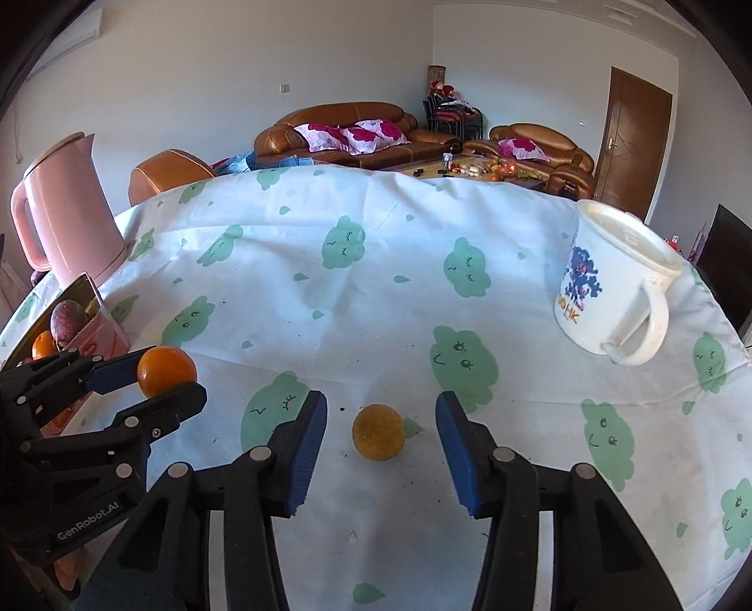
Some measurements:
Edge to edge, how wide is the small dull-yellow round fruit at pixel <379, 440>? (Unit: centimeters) The small dull-yellow round fruit at pixel <379, 440>: about 2.6 centimeters.
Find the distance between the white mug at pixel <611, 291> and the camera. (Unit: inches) That's 5.7 inches.
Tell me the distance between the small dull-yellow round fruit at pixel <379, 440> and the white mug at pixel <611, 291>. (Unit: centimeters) Close to 17.2 centimeters.
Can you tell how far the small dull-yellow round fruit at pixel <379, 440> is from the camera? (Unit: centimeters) Roughly 12.5 centimeters from the viewpoint.
